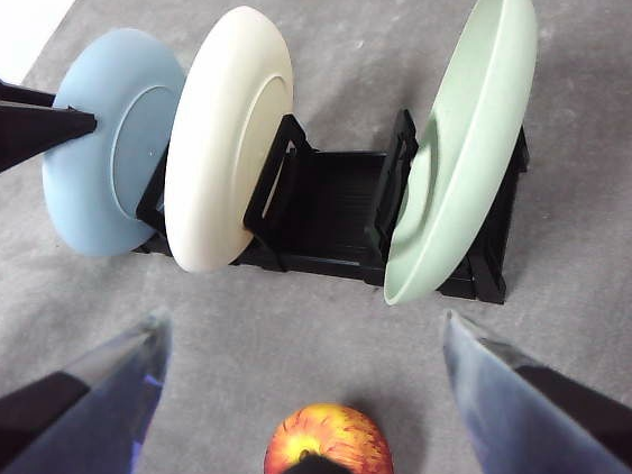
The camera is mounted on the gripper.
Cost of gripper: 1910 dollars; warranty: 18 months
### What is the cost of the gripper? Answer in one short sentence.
The gripper costs 1910 dollars.

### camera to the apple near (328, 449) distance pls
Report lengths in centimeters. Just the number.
28.2

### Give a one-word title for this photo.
Dishrack

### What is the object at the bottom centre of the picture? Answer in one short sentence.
It is a red and yellow apple.

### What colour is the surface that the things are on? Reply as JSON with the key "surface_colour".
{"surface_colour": "grey"}

